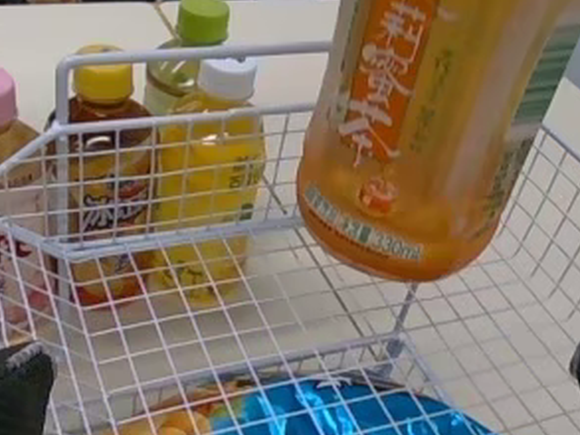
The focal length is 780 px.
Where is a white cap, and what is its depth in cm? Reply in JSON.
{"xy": [228, 78], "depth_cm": 40.7}
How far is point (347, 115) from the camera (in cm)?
21.8
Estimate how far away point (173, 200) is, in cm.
42.7
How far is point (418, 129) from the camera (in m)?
0.208
